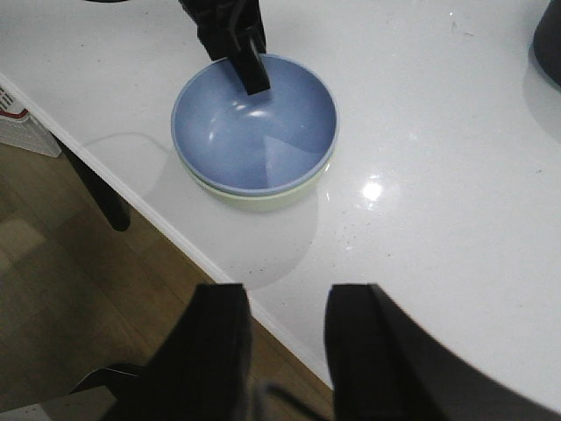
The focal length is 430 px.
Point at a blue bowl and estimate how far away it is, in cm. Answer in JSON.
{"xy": [259, 144], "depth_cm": 39.9}
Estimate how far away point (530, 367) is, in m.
0.31
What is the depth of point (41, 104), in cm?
46.0
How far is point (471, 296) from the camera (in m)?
0.34
